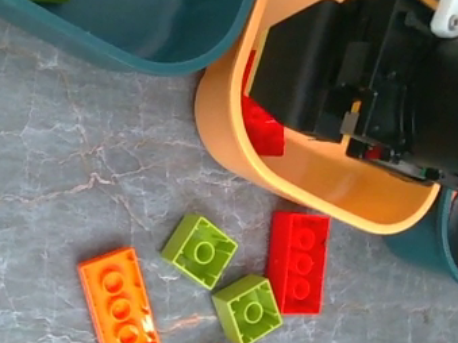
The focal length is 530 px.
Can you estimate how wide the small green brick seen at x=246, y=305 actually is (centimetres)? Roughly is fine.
4 centimetres
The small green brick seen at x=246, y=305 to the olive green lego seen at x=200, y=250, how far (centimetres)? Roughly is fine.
5 centimetres
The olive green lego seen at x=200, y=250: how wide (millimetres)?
36 millimetres
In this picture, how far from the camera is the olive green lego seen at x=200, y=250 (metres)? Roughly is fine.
0.31 metres
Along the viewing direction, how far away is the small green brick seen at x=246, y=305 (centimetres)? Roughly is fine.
32 centimetres
